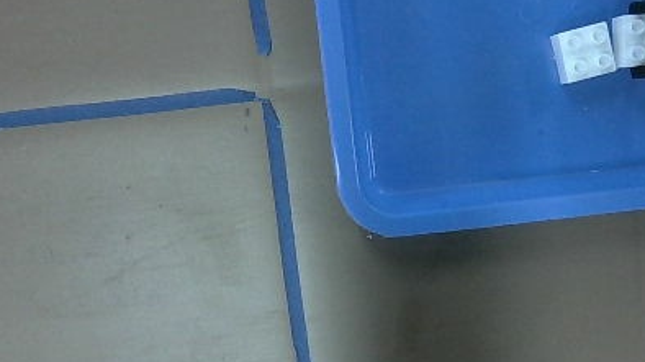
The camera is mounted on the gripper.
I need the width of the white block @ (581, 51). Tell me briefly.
Just about 3.6 centimetres.
